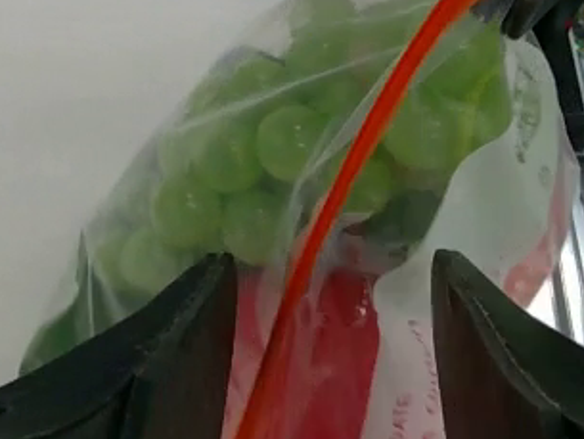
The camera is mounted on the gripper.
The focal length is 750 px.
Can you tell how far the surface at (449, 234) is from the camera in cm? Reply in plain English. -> The camera sees the surface at (449, 234) at a depth of 15.0 centimeters.
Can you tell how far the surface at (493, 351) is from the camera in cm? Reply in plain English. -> The camera sees the surface at (493, 351) at a depth of 9.7 centimeters.
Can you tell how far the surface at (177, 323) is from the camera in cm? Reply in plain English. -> The camera sees the surface at (177, 323) at a depth of 10.7 centimeters.
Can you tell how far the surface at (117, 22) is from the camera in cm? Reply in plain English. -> The camera sees the surface at (117, 22) at a depth of 45.8 centimeters.
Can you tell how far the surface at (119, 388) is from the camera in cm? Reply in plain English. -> The camera sees the surface at (119, 388) at a depth of 8.4 centimeters.
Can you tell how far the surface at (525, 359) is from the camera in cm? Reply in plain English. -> The camera sees the surface at (525, 359) at a depth of 9.4 centimeters.
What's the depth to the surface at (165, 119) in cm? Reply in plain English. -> Relative to the camera, the surface at (165, 119) sits at a depth of 43.6 centimeters.
